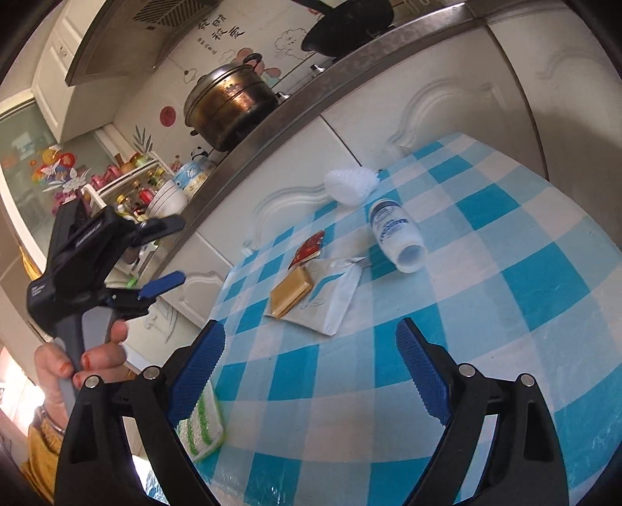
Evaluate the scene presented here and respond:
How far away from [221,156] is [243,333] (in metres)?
0.892

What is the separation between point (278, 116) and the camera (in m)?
0.362

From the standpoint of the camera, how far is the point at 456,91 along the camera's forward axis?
0.992 feet

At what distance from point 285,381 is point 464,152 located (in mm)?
375

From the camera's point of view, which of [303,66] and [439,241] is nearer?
[439,241]

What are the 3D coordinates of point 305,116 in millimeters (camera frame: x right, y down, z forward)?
(-13, -249, 372)

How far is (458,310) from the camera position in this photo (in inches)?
5.77

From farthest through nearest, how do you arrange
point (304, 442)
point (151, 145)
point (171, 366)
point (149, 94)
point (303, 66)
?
point (151, 145)
point (149, 94)
point (303, 66)
point (304, 442)
point (171, 366)

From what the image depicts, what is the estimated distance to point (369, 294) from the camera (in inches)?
8.80

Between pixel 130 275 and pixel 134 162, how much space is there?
48.0cm

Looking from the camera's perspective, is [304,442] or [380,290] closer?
[304,442]

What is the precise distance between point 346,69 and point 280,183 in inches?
10.26

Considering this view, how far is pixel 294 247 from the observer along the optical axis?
431 mm

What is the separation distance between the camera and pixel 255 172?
0.460 metres

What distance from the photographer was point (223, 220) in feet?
1.768

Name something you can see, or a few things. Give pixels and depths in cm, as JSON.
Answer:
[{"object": "bag", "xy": [334, 299], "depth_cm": 22.6}, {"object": "green-striped cloth", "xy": [202, 424], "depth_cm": 19.0}]

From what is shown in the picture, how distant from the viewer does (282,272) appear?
38.8 cm

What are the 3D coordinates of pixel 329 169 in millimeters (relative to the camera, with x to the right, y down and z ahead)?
(33, -169, 441)
